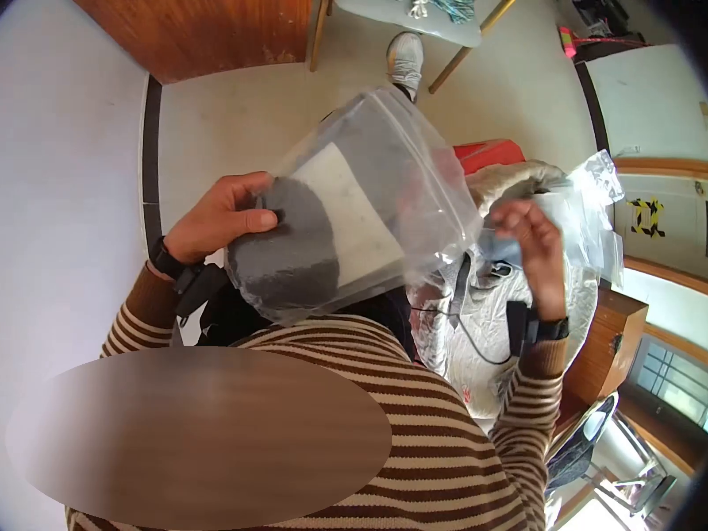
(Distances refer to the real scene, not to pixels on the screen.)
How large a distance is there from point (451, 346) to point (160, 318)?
23.68 inches

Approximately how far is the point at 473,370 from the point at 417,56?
0.837 meters

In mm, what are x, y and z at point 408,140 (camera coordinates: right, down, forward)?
(47, -106, 210)

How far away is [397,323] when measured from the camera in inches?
16.06

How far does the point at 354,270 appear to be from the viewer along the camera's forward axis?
0.284 metres

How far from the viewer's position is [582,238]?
0.394 meters

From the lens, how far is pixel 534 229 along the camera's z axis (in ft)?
0.880

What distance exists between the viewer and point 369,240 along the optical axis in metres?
0.264

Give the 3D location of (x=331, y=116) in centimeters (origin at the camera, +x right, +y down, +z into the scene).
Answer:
(-1.8, -14.2, 23.0)

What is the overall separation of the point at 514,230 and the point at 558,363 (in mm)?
184

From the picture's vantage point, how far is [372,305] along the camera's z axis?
39.8 cm

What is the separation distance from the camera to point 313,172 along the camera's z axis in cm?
26.4

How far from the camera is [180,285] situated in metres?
0.249

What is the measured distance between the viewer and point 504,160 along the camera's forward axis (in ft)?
1.840

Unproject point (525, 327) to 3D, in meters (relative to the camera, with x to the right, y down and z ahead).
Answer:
(0.216, 0.074, 0.285)

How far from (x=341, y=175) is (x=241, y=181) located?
10.7cm

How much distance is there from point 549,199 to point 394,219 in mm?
437

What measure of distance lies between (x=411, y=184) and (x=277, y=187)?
12.8 cm
